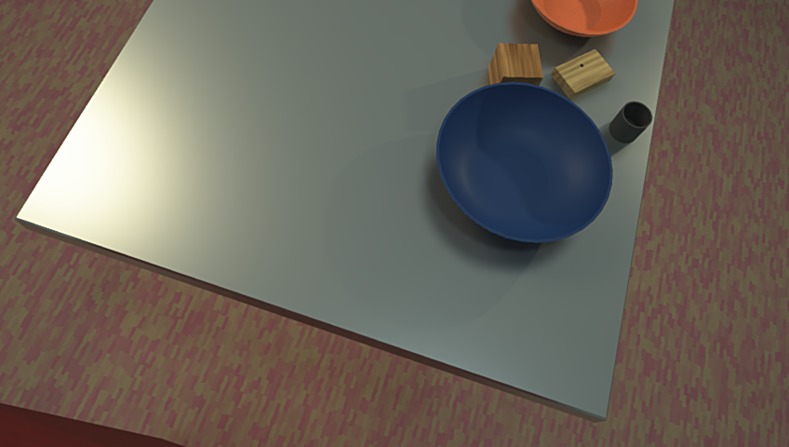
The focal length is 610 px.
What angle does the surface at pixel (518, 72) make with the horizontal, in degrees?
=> 1°
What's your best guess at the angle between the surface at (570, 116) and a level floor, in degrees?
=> 60°
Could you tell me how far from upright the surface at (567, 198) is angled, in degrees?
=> 58°
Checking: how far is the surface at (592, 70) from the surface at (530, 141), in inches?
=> 5 inches
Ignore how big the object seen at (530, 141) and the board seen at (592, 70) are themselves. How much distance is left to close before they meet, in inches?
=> 2 inches
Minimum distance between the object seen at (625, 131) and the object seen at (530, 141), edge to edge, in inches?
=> 2 inches
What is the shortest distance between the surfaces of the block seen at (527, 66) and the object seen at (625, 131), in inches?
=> 4 inches
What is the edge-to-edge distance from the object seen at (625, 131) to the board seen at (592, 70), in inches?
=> 2 inches
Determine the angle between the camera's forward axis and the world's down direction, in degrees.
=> 23°
